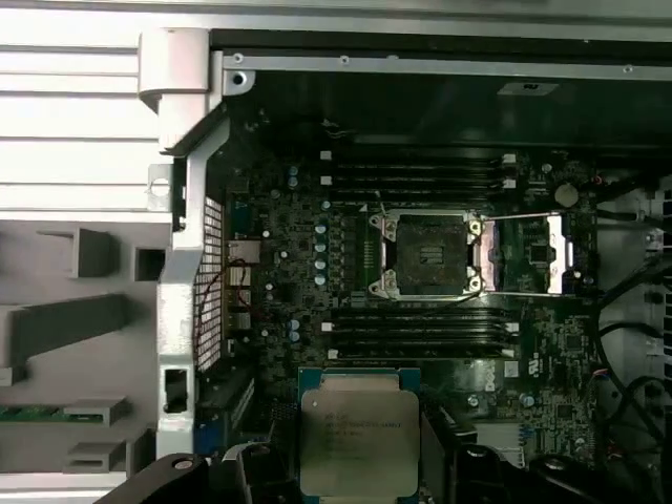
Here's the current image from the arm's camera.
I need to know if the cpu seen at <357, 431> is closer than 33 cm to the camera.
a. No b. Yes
b.
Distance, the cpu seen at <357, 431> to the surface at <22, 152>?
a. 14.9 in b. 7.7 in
a.
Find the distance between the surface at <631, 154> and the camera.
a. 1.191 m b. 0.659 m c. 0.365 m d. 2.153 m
c.
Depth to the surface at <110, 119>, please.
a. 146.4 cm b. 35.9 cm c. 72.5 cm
b.
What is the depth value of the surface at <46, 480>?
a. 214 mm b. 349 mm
b.
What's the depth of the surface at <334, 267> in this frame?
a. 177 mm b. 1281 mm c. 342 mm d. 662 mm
c.
